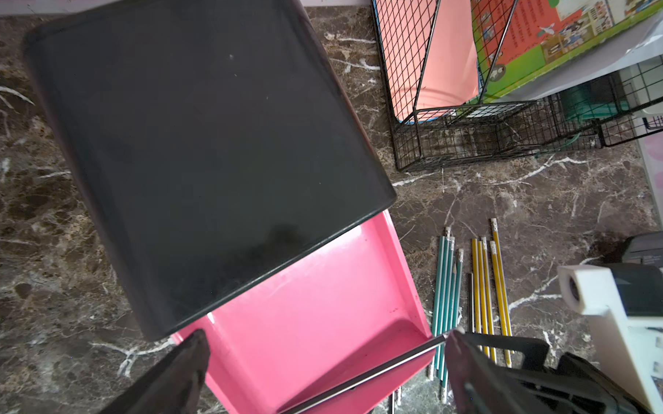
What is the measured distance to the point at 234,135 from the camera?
0.16 metres

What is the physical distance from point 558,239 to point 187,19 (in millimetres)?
568

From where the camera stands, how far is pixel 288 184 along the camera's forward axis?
16.1cm

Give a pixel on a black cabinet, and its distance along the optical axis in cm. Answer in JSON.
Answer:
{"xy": [210, 137], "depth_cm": 15.6}

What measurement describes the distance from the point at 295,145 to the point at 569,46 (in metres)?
0.34

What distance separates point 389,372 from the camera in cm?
22.7

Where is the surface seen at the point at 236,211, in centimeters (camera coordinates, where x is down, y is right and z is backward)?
(0.3, -6.0, -15.3)

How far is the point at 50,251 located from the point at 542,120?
0.75 metres

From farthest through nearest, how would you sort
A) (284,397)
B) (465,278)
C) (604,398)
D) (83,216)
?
(465,278) > (83,216) > (284,397) > (604,398)

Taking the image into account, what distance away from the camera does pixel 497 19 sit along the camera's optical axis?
338 millimetres

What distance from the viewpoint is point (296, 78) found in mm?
171

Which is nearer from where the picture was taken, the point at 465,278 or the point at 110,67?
the point at 110,67

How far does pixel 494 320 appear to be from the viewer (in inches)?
15.06

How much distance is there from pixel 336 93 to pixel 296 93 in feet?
0.09

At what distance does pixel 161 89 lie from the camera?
0.15 meters

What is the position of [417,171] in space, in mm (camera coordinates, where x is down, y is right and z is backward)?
(-52, 133, -387)

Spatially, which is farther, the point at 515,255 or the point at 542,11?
the point at 515,255

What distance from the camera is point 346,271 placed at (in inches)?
9.06
